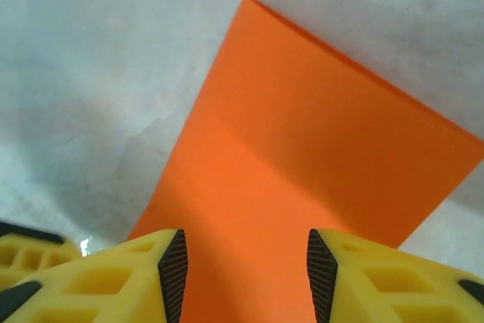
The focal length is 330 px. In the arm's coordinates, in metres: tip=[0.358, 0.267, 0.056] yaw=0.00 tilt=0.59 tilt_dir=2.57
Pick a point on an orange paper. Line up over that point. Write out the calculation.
Orange paper: pixel (297, 142)
Spot straight below the gripper: (299, 196)
Gap right in the picture ≈ -0.001 m
Gap up in the picture ≈ 0.022 m
Picture right, in the arm's axes = (cos(yaw), sin(yaw)) = (cos(0.00), sin(0.00)) = (1.000, 0.000)
Picture up, in the arm's axes = (-sin(yaw), cos(yaw)) = (0.000, 1.000)
Move = gap right · picture right + gap up · picture up = -0.001 · (1.000, 0.000) + 0.022 · (0.000, 1.000) = (-0.001, 0.022) m
Goal = tip + move = (0.358, 0.267) + (-0.001, 0.022) = (0.357, 0.289) m
Length of the move = √((-0.001)² + 0.022²) = 0.022 m
Lined up already (within 0.02 m)? 0.022 ≥ 0.02, so no
